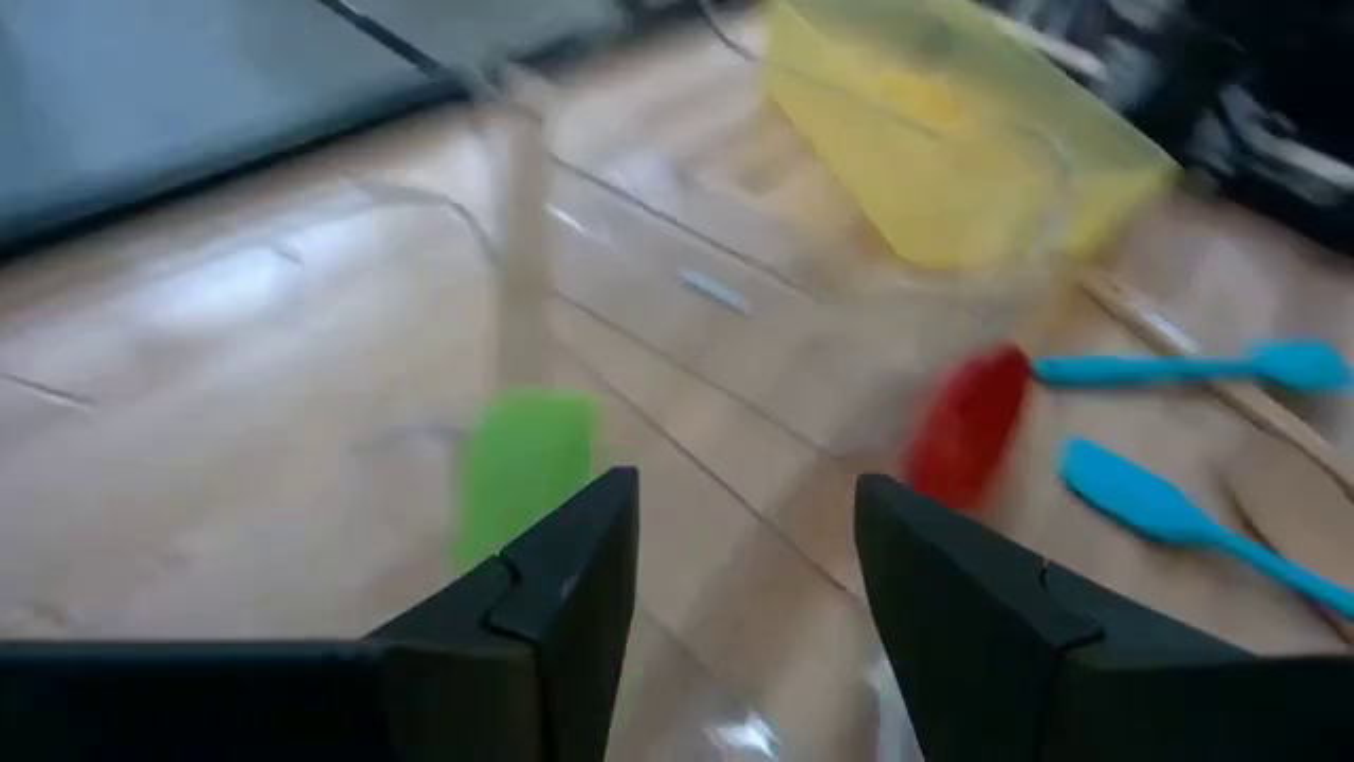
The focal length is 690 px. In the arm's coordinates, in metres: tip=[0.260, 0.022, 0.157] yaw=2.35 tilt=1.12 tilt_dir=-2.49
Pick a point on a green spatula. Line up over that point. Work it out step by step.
Green spatula: at (521, 466)
Spot straight below the gripper: below the picture
Offset right in the picture ≈ -0.038 m
Offset up in the picture ≈ 0.058 m
Picture right, in the arm's axes = (cos(yaw), sin(yaw)) = (cos(2.35), sin(2.35)) = (-0.703, 0.711)
Picture up, in the arm's axes = (-sin(yaw), cos(yaw)) = (-0.711, -0.703)
Move = offset right × picture right + offset up × picture up = -0.038 × (-0.703, 0.711) + 0.058 × (-0.711, -0.703) = (-0.015, -0.068) m
New position = tip + move = (0.260, 0.022) + (-0.015, -0.068) = (0.245, -0.046) m
Length of the move = √((-0.015)² + (-0.068)²) = 0.070 m
Lined up before moving (within 0.02 m)? 0.070 ≥ 0.02, so no
